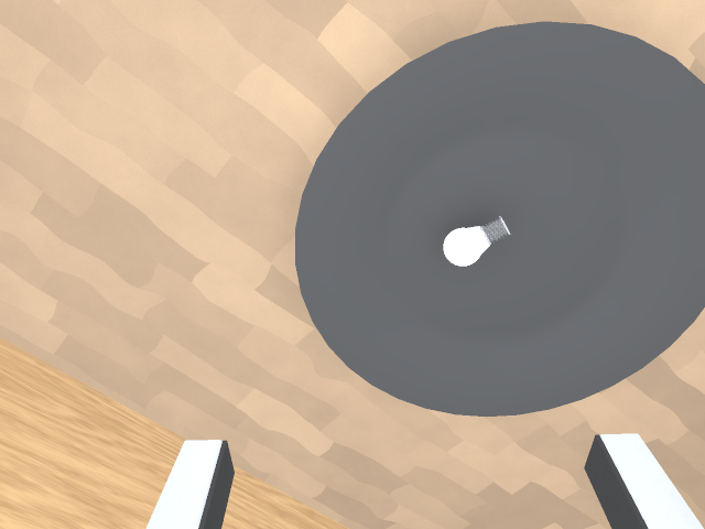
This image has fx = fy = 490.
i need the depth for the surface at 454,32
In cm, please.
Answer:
23.1 cm
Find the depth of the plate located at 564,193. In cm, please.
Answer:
26.4 cm
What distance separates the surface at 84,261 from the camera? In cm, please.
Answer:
30.0 cm
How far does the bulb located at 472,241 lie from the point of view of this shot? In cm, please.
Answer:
26.0 cm
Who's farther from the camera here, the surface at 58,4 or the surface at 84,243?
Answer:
The surface at 84,243
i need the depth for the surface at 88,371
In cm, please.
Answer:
34.4 cm
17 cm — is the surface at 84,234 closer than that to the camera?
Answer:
No
